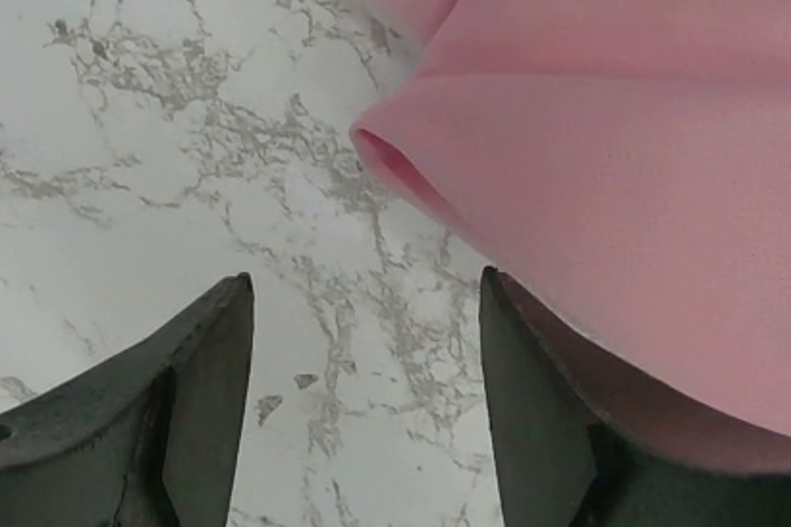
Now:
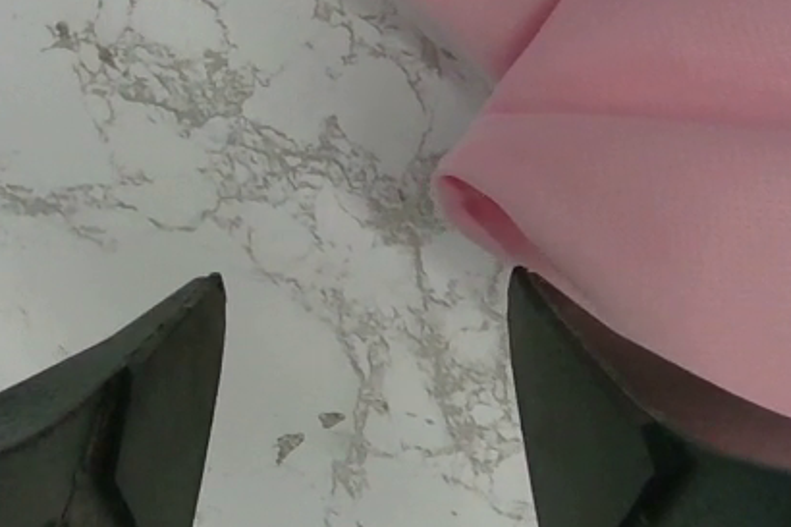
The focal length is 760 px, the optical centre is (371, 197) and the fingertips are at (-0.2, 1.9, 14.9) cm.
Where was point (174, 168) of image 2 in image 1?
[160, 149]
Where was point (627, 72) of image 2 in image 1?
[526, 34]
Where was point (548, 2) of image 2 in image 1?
out of view
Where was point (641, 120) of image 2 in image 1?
[536, 75]
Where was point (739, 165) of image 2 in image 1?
[618, 111]
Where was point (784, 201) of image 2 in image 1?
[659, 143]
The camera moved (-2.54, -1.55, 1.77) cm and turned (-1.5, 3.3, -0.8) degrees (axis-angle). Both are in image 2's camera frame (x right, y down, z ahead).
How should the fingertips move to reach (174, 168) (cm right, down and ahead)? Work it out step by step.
In image 1: (160, 149)
Lens distortion: small
Corrected for the turn = (160, 149) rotated by (1.5, -3.3, 0.8) degrees = (112, 125)
Shift in x = 112 − 174 = -62 px
Pixels from centre = 112 − 371 = -259 px
Depth = (focal length × move right − pixels from centre × move ahead) / shift = (760 × (-2.54) − (-259) × 1.77) / (-62) = (-1930.4 − (-458.43)) / (-62) = -1471.97 / (-62) = 23.7 cm
Right of the camera = (x − centre x) × depth / focal length = (174 − 371) × 23.7 / 760 = -6.1 cm
Down from the camera = (y − centre y) × depth / focal length = (168 − 197) × 23.7 / 760 = -0.9 cm
Offset = (right, down, depth) − fingertips = (-6.1, -0.9, 23.7) − (-0.2, 1.9, 14.9) = (-5.9, -2.8, 8.8) cm
Between the fingers? no
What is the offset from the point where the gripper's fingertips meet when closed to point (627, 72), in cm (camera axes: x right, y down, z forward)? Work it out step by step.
In image 1: (526, 34)
Lens distortion: small
Corrected for the turn = (526, 34) rotated by (1.5, -3.3, 0.8) degrees = (484, 17)
Shift in x = 484 − 627 = -143 px
Pixels from centre = 484 − 371 = 113 px
Depth = (focal length × move right − pixels from centre × move ahead) / shift = (760 × (-2.54) − 113 × 1.77) / (-143) = (-1930.4 − 200.01) / (-143) = -2130.41 / (-143) = 14.9 cm
Right of the camera = (x − centre x) × depth / focal length = (627 − 371) × 14.9 / 760 = 5.0 cm
Down from the camera = (y − centre y) × depth / focal length = (72 − 197) × 14.9 / 760 = -2.5 cm
Offset = (right, down, depth) − fingertips = (5.0, -2.5, 14.9) − (-0.2, 1.9, 14.9) = (5.2, -4.4, 0.0) cm
Between the fingers? no
